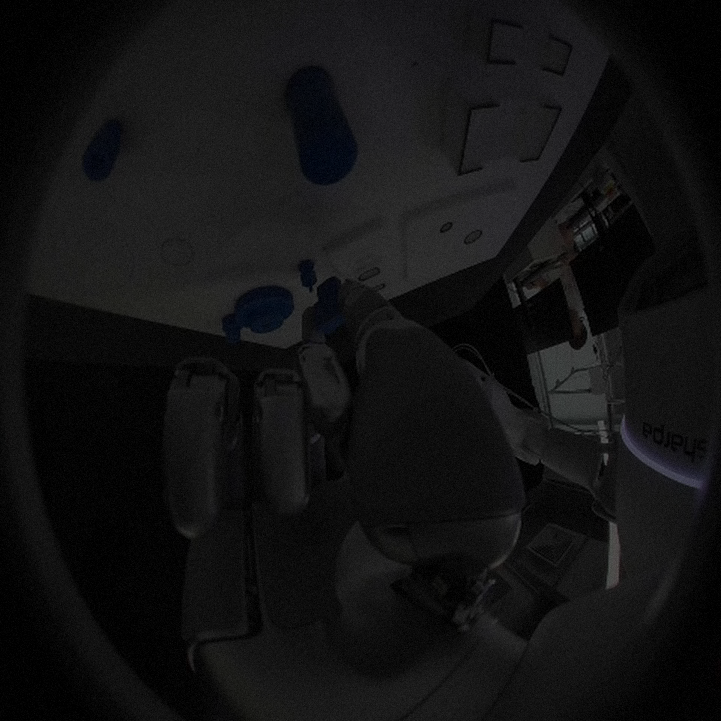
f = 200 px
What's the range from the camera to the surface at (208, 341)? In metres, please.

0.217

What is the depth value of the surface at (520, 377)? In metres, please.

1.196

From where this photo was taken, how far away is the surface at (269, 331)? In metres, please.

0.207

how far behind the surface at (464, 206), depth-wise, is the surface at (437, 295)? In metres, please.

0.233

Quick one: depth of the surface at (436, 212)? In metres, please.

0.139

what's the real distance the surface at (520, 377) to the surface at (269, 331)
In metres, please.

1.642

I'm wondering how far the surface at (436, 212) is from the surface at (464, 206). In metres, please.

0.028

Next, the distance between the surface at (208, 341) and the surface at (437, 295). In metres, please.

0.391

